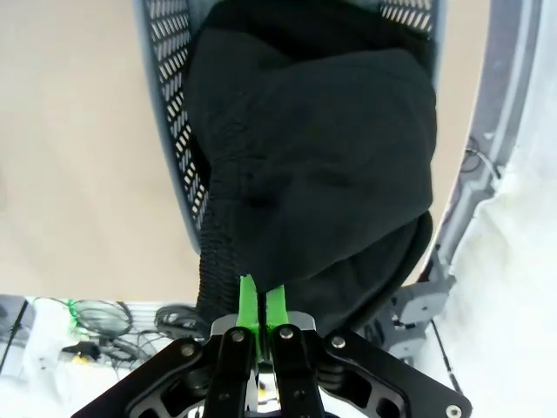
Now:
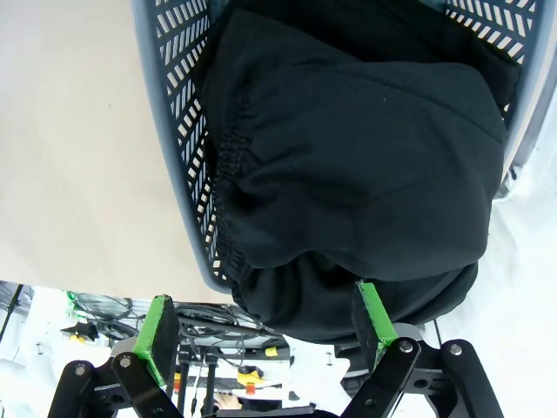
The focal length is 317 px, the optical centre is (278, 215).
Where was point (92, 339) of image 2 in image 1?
[95, 359]
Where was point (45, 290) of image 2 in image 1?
[48, 306]
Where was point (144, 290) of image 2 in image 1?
[143, 292]
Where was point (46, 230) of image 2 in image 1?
[52, 235]
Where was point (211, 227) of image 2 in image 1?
[198, 201]
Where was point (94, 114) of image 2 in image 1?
[98, 120]
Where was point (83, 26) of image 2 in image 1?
[90, 45]
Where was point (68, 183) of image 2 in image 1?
[74, 185]
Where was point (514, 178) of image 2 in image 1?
[499, 178]
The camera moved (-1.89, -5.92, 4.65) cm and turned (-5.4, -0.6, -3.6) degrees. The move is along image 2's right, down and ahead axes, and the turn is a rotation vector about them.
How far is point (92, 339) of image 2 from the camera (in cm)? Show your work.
In image 1: (95, 359)
Lens distortion: too large to triangulate
Depth ≈ 98.1 cm
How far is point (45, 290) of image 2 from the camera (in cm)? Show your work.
In image 1: (48, 306)
Lens distortion: too large to triangulate
Depth ≈ 81.5 cm
